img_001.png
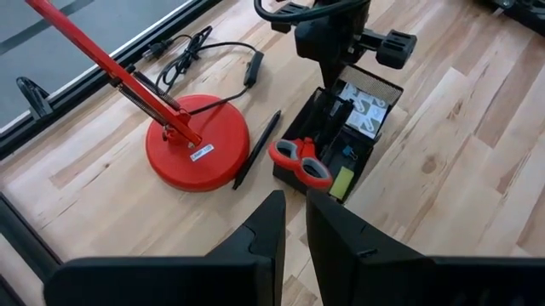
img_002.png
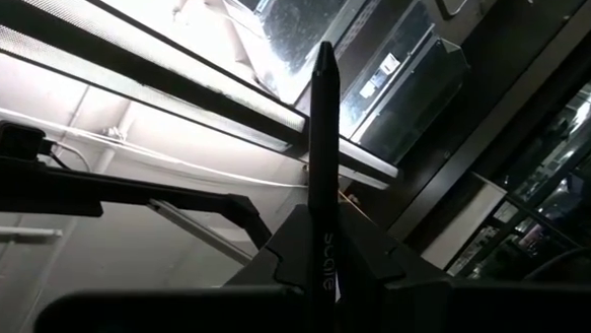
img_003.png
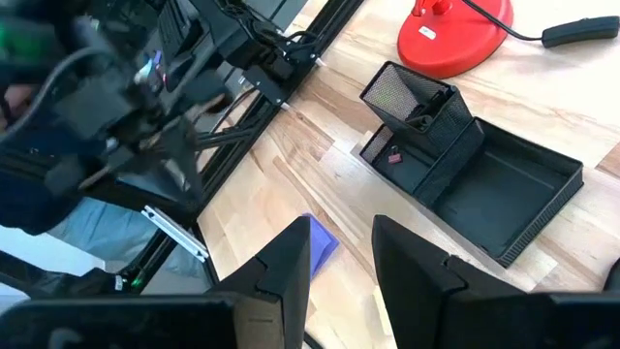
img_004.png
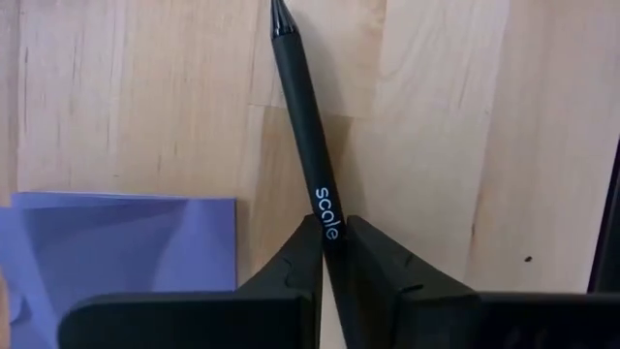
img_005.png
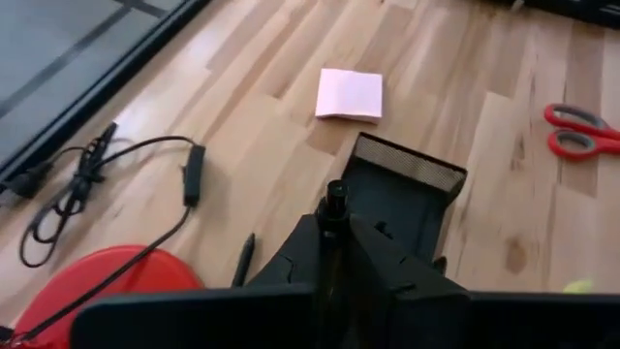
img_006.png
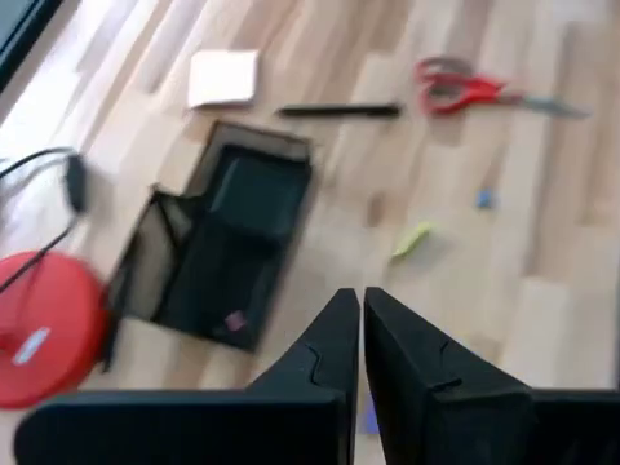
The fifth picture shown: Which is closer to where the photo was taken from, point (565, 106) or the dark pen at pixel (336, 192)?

the dark pen at pixel (336, 192)

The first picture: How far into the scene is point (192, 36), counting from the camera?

485 mm

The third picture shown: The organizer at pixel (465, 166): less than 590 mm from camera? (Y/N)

Y

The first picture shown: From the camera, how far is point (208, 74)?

463 mm

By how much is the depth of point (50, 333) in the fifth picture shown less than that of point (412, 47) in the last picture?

279 mm

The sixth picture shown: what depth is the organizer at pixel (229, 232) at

435 mm

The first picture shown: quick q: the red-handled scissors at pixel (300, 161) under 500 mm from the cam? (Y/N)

Y

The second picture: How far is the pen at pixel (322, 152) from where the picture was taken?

97 mm

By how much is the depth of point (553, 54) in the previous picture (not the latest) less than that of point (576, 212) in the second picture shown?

2813 mm

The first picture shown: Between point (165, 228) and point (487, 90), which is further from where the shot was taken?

point (487, 90)

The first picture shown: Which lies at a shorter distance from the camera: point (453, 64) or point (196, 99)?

point (196, 99)

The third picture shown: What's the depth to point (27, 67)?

249 mm

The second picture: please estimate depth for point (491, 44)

3549 mm

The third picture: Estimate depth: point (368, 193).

429 mm

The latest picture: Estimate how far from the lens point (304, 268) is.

419 mm

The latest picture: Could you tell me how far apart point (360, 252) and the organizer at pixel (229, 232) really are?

136 mm

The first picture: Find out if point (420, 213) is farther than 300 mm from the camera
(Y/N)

Y

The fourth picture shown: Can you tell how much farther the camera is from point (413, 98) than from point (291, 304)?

73 mm

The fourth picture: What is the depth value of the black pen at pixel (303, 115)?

94 mm

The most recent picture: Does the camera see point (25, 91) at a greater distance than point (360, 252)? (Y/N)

Y

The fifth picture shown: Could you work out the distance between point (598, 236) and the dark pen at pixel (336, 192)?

348 mm

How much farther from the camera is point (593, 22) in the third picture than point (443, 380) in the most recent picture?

255 mm

